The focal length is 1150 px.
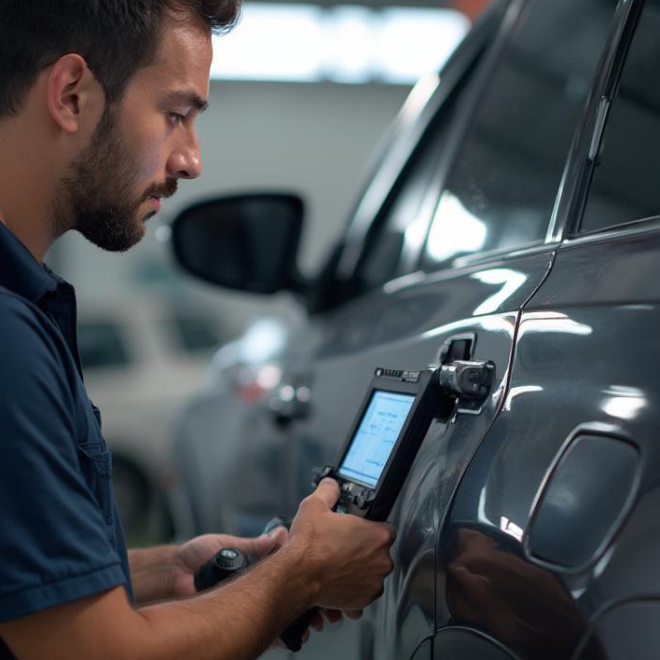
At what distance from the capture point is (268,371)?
8.06ft

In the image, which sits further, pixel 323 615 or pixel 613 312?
pixel 323 615

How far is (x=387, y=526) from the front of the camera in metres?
1.31

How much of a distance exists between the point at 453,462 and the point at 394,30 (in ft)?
44.4

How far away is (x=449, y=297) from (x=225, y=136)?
42.7ft

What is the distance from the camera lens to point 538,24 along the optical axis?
1.69 meters

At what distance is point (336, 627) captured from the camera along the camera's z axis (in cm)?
160

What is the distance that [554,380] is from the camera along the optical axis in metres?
1.04

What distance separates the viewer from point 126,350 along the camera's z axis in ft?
25.1

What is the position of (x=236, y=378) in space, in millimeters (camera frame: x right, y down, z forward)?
(-228, 117, 2794)

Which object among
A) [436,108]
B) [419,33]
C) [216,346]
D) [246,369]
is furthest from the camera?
[419,33]

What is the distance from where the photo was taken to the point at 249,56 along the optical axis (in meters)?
14.0

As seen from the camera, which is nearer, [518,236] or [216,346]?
[518,236]

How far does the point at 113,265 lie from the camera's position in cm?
1383

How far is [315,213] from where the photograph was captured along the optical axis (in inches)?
581

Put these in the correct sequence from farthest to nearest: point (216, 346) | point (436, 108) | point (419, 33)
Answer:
point (419, 33) > point (216, 346) > point (436, 108)

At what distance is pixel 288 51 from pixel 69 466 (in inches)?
531

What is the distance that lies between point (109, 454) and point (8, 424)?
0.25 m

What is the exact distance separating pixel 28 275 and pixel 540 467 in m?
0.60

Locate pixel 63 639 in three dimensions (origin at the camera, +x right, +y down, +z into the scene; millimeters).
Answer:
(-244, 284, 1043)

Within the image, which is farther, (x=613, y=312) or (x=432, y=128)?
(x=432, y=128)

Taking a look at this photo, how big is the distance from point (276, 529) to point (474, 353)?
1.66ft

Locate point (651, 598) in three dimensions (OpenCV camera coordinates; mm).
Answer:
(232, 194, 830)
